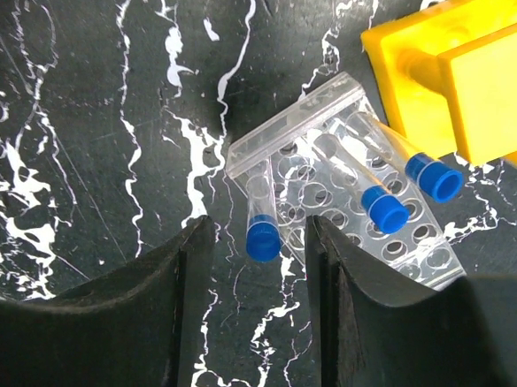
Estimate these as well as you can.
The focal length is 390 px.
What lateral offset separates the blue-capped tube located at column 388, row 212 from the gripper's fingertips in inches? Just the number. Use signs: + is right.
2

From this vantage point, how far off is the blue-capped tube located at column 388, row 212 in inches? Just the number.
6

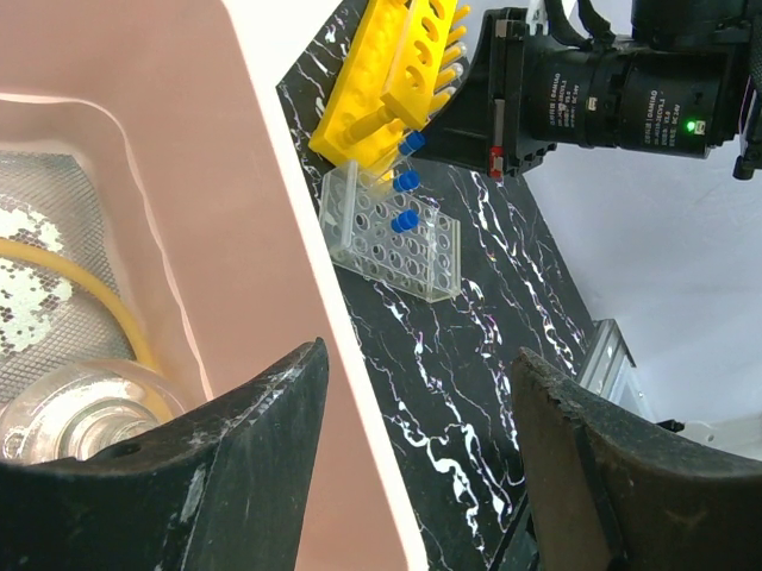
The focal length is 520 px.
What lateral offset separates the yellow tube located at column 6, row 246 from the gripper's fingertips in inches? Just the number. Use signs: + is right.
-7

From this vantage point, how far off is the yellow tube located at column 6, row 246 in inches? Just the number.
9

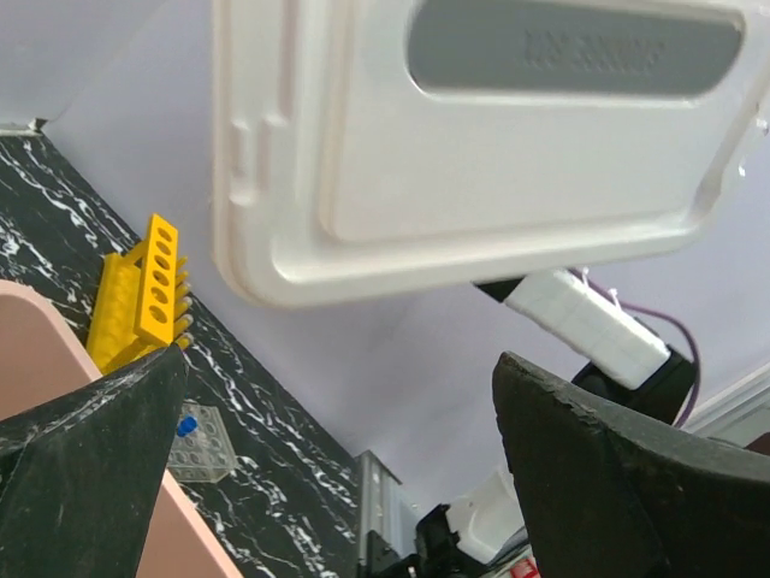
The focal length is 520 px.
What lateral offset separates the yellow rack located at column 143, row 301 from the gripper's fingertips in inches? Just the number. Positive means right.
-8

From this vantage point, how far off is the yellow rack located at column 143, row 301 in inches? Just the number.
20

